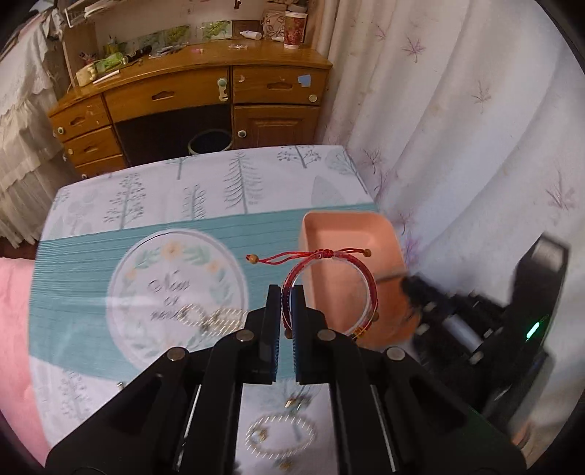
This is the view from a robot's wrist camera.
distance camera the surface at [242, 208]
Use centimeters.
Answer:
33.3 centimeters
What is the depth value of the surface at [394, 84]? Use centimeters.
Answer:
39.9 centimeters
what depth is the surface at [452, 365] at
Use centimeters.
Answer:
9.3 centimeters
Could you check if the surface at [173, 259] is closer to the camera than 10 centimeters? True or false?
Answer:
false
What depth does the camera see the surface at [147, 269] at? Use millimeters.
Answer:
263 millimeters
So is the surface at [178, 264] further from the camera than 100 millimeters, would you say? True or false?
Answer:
true
